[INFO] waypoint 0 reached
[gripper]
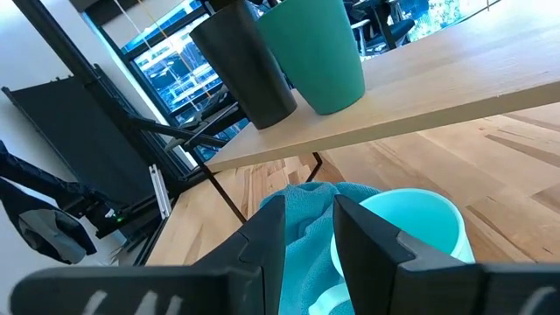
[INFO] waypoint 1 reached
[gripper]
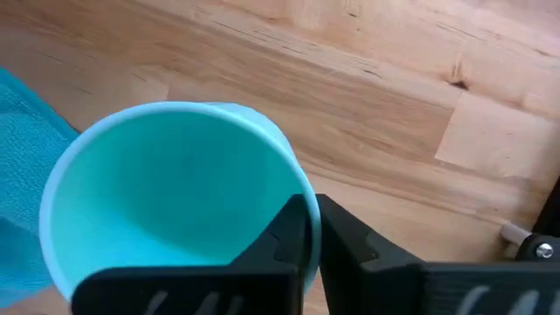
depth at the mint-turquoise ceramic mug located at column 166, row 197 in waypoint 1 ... 0.131 m.
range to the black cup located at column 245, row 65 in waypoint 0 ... 0.307 m.
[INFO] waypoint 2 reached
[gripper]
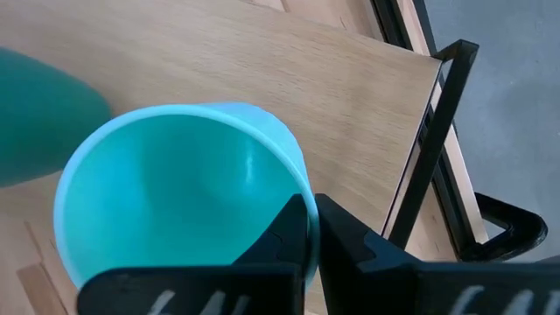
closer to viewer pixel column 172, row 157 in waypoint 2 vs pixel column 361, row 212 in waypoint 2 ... Pixel column 172, row 157 in waypoint 2.
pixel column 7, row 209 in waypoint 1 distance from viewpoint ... 0.169 m.
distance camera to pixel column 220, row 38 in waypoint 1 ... 0.167 m.
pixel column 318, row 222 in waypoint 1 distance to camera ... 0.088 m.
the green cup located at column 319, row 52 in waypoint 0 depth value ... 0.246 m.
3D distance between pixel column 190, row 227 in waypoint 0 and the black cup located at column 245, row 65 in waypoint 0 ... 0.394 m.
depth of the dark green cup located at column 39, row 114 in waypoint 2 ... 0.129 m.
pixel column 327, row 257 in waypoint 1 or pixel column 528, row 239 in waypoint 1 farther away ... Pixel column 528, row 239 in waypoint 1.
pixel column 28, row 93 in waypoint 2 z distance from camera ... 0.124 m.
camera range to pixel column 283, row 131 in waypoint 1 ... 0.181 m.
